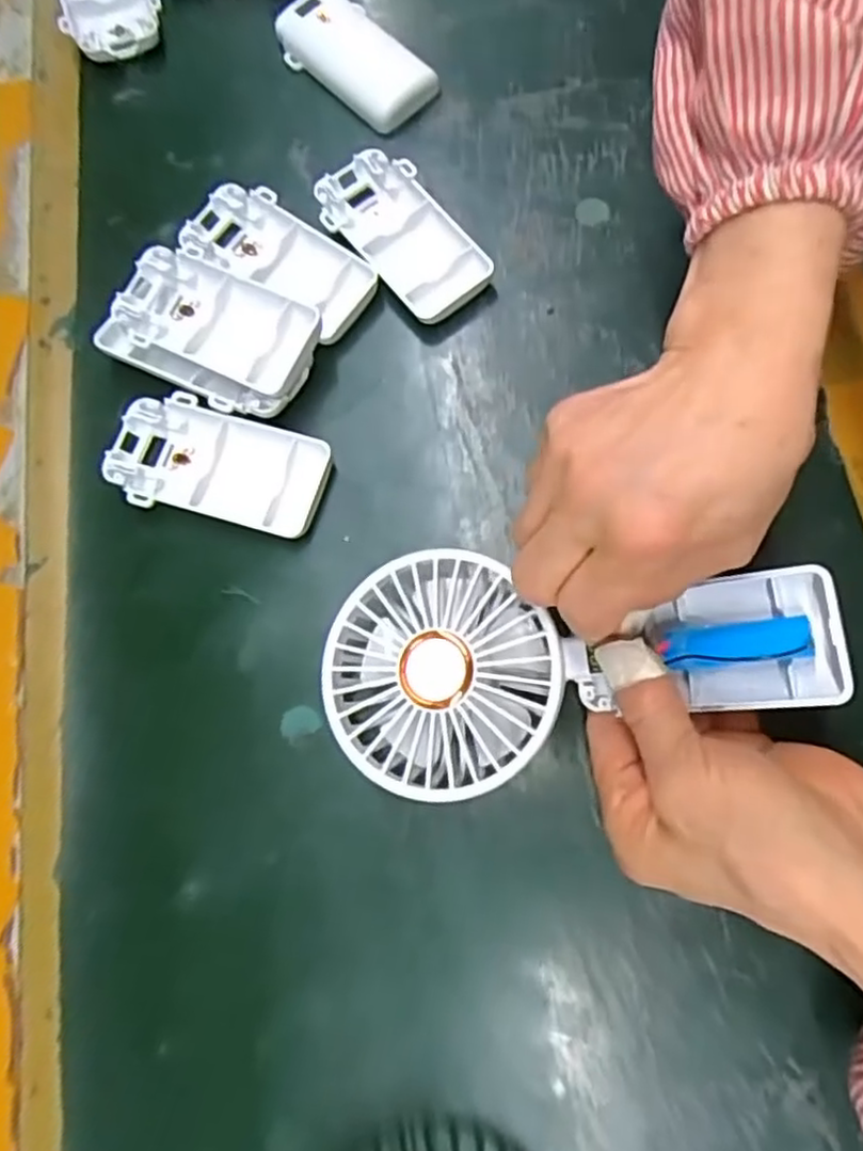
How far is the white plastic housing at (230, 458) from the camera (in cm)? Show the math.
Endpoints: (116, 435), (319, 505)
Real size ≈ 9.6 cm
Apparent size = √((319 - 116)² + (505 - 435)²) = 215 px
Focal length ≈ 730 px
Distance = focal length · real size / apparent size = 730 · 9.6 / 215 = 32.6 cm
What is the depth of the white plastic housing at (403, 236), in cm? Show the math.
Endpoints: (345, 167), (461, 309)
Real size ≈ 9.0 cm
Apparent size = √((461 - 345)² + (309 - 167)²) = 183 px
Distance = focal length · real size / apparent size = 730 · 9.0 / 183 = 35.9 cm
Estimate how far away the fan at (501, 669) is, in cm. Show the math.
Endpoints: (323, 707), (833, 576)
Real size ≈ 18.8 cm
Apparent size = √((833 - 323)² + (707 - 576)²) = 527 px
Distance = focal length · real size / apparent size = 730 · 18.8 / 527 = 26.0 cm
